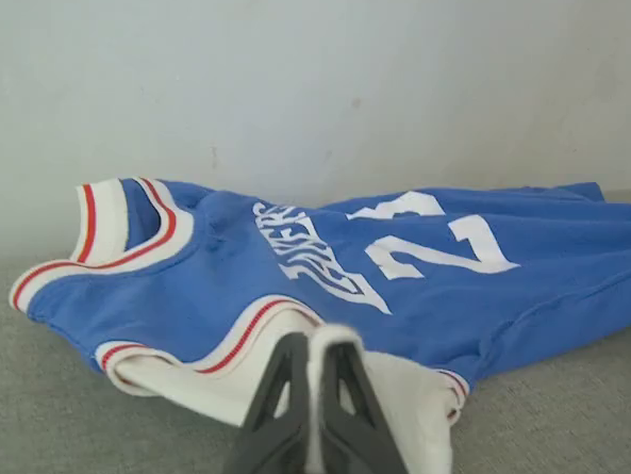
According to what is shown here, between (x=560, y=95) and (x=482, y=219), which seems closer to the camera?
(x=482, y=219)

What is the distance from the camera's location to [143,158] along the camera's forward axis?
0.432 meters

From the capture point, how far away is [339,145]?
1.618ft

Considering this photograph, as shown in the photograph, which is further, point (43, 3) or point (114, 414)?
point (43, 3)

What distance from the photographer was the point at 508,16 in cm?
48.1

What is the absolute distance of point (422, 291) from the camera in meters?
0.308

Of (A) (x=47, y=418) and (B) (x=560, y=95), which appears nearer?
(A) (x=47, y=418)

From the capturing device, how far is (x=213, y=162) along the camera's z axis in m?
0.457

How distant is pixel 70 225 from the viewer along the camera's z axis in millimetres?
440

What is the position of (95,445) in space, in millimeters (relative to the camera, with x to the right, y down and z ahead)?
(-87, 81, 197)

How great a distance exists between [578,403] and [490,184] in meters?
0.389

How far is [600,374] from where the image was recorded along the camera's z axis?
269mm

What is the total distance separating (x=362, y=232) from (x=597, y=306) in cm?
15.5

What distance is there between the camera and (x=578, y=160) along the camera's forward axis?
2.099ft

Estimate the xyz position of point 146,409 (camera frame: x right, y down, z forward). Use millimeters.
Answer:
(-71, 72, 214)

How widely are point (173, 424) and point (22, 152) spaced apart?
278 mm

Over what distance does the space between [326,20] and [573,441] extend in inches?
13.40
